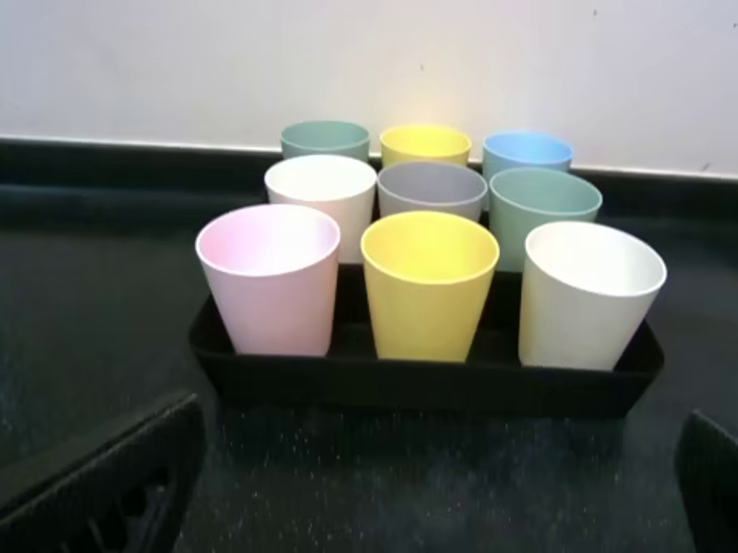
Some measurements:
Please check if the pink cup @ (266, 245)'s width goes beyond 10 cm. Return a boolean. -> False
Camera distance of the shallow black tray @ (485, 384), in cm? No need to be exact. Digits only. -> 27
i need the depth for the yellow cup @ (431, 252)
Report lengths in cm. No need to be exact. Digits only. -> 31
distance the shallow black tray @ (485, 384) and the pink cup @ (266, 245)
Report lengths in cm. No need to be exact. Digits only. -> 15
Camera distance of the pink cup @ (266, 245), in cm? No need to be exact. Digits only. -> 30
